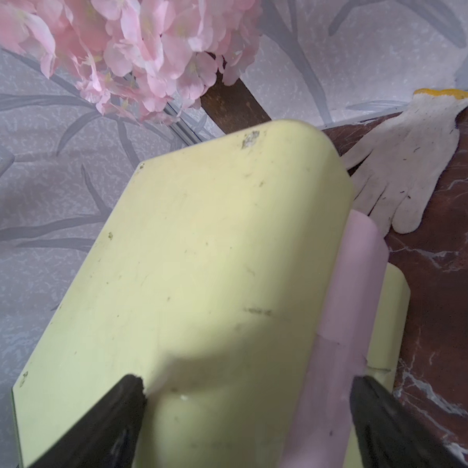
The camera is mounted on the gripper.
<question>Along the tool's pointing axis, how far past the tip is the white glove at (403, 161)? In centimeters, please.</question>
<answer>28.8 centimeters</answer>
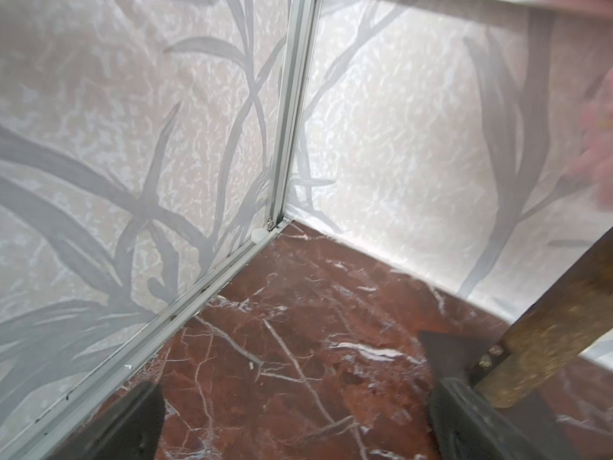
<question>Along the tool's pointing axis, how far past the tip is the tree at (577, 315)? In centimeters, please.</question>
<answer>13.3 centimeters</answer>
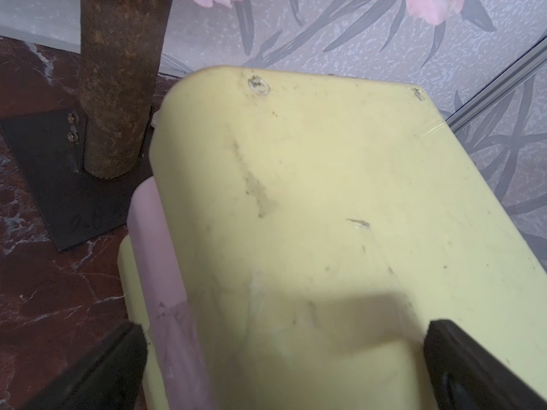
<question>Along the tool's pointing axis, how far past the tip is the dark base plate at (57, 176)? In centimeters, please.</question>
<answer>18.5 centimeters</answer>
